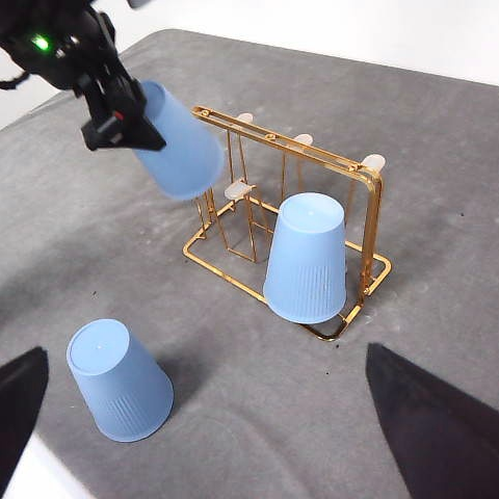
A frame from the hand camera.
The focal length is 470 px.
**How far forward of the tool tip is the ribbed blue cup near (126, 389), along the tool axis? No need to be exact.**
9 in ahead.

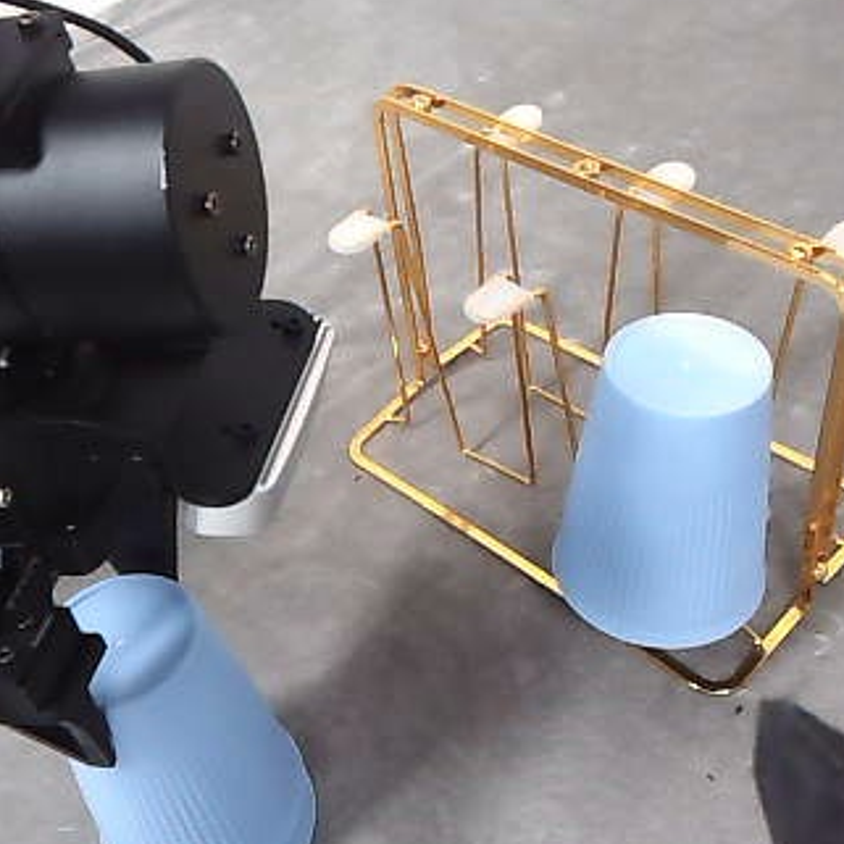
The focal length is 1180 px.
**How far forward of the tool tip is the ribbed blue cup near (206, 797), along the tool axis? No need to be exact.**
9 in ahead.

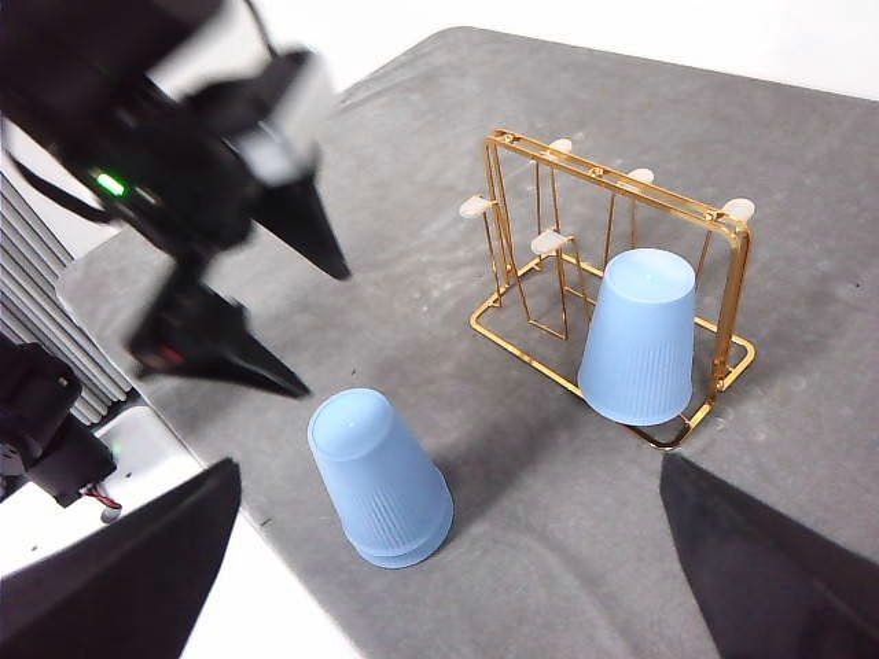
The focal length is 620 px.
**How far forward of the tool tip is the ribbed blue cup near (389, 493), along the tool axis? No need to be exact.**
9 in ahead.

